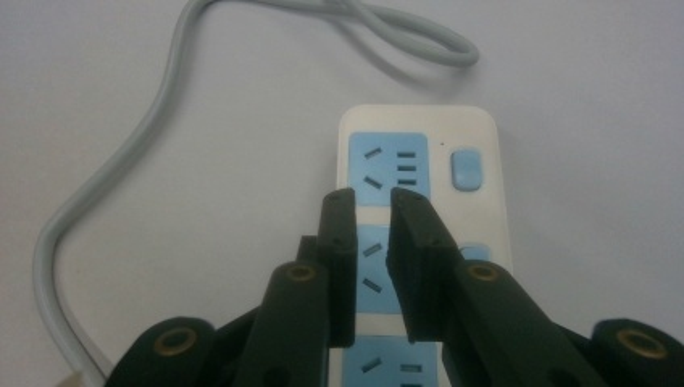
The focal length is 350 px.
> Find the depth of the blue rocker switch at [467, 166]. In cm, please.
14.7
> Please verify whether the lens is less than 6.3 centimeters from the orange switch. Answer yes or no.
no orange switch in this image
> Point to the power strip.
[387, 162]
